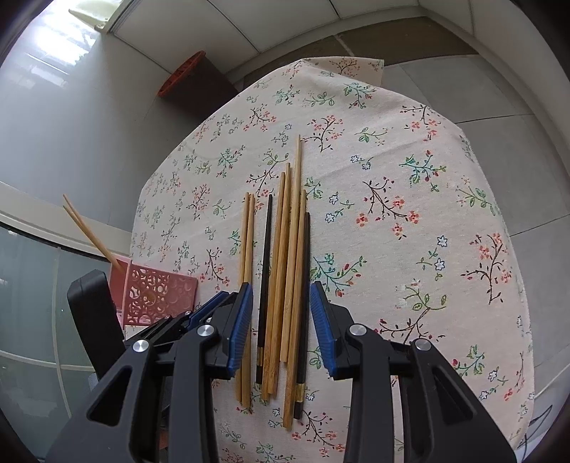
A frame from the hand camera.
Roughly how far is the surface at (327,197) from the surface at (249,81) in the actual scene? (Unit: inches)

Estimated: 37.4 in.

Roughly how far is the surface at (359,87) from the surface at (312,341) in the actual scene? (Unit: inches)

Estimated: 10.9 in.

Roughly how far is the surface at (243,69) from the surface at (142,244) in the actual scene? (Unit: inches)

Estimated: 36.8 in.

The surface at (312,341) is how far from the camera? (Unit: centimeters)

That's 17.4 cm.

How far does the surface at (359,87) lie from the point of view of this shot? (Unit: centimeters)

It's about 20.6 cm away.

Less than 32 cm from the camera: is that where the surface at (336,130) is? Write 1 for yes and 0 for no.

1

